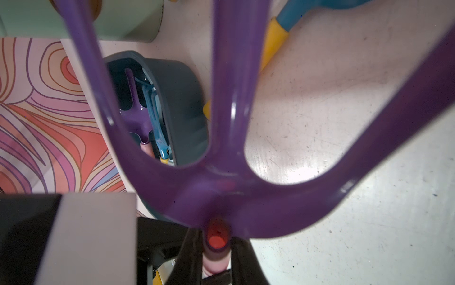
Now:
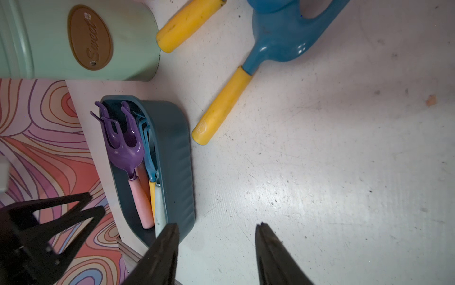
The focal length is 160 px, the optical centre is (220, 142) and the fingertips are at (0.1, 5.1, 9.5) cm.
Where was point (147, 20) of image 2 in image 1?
out of view
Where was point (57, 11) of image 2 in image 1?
out of view
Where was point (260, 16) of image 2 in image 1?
out of view
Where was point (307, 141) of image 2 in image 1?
[354, 126]
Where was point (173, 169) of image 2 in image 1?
[185, 144]
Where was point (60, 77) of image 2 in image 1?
[51, 37]
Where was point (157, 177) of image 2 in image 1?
[170, 153]
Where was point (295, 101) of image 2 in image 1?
[347, 71]
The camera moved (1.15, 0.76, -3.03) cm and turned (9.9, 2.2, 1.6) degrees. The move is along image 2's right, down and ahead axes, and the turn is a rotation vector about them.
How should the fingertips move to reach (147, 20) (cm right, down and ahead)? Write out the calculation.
In image 1: out of view, so can't triangulate
Depth by eye ≈ 21.8 cm
Right of the camera ≈ -10.0 cm
Down from the camera ≈ -15.6 cm
From the fingertips = (right, down, depth) - fingertips = (-10.0, -15.6, 21.8) - (0.1, 5.1, 9.5) = (-10.1, -20.7, 12.3) cm
If I closed now, would that point be between the fingertips? no
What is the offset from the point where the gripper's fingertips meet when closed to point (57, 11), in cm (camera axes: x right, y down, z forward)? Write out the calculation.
In image 1: out of view, so can't triangulate
Depth by eye ≈ 14.9 cm
Right of the camera ≈ -15.2 cm
Down from the camera ≈ -11.5 cm
From the fingertips = (right, down, depth) - fingertips = (-15.2, -11.5, 14.9) - (0.1, 5.1, 9.5) = (-15.3, -16.6, 5.4) cm
If I closed now, would that point be between the fingertips? no
